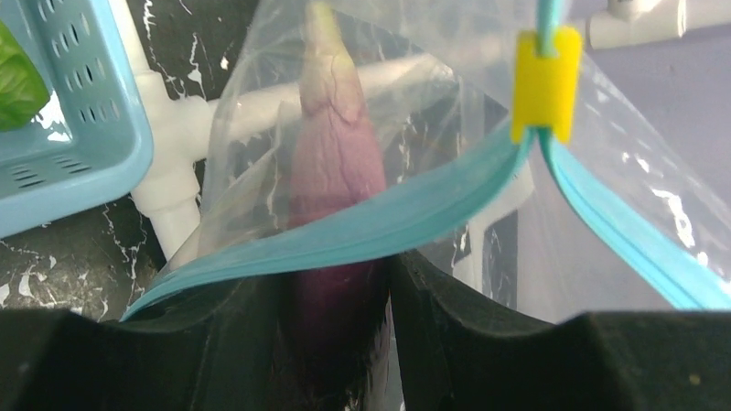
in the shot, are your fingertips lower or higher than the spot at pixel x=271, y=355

Higher

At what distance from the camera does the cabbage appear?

5.9 in

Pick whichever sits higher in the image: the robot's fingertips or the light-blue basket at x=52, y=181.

The light-blue basket at x=52, y=181

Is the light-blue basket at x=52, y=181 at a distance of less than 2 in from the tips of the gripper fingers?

No

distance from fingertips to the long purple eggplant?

1.4 in

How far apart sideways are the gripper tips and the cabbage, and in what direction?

Left 5.0 in

